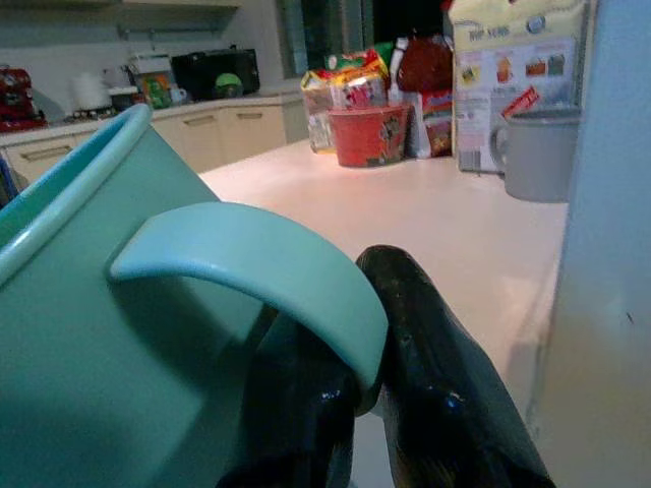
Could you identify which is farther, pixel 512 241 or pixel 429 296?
pixel 512 241

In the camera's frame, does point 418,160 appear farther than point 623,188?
Yes

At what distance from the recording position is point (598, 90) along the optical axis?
126 mm

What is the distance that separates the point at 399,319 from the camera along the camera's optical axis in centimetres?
6.6

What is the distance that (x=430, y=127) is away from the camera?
1.970 feet

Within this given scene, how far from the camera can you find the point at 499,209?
407mm

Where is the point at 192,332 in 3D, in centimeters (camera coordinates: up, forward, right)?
(-1.7, 7.6, -2.5)

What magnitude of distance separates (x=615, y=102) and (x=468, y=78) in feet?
1.303

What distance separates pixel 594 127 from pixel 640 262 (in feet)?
0.158

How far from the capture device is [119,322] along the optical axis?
0.218ft

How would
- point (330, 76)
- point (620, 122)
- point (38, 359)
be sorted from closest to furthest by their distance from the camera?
point (38, 359) → point (620, 122) → point (330, 76)

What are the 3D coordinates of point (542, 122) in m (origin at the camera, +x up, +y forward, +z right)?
(0.110, 0.379, 0.204)

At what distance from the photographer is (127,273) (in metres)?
0.064

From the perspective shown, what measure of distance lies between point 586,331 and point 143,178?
165mm

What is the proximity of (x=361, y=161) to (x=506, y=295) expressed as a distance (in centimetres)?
37.8

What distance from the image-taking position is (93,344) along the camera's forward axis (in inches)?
2.52

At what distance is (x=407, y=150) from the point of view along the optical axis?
2.075 feet

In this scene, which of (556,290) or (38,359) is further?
(556,290)

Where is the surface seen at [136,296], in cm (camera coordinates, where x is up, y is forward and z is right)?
(-0.9, 6.8, -3.1)

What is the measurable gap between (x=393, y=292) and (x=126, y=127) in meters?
0.059

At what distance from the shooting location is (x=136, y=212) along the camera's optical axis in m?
0.072

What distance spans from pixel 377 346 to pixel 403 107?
0.571 meters

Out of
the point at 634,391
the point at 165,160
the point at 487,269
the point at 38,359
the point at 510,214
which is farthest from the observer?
the point at 510,214
